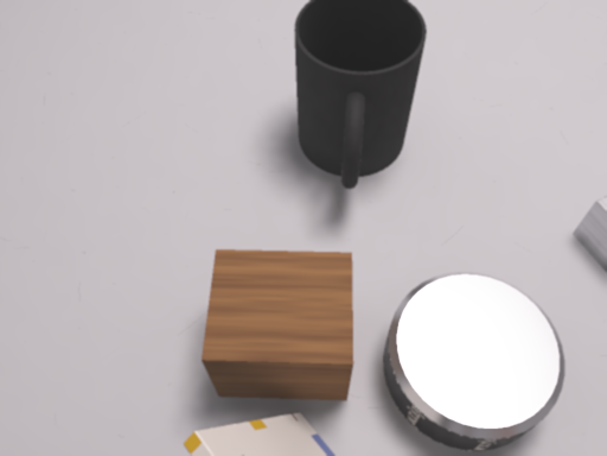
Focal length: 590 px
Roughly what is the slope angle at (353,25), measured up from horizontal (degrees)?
90
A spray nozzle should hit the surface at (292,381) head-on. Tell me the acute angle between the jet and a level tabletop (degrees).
0
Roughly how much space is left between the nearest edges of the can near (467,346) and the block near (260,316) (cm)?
1.9
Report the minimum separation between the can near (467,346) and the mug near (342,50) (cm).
6.7
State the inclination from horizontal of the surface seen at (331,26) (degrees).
90
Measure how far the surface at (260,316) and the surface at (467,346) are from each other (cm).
10.2
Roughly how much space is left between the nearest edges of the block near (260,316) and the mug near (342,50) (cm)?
5.3
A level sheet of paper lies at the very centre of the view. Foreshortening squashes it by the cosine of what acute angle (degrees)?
32
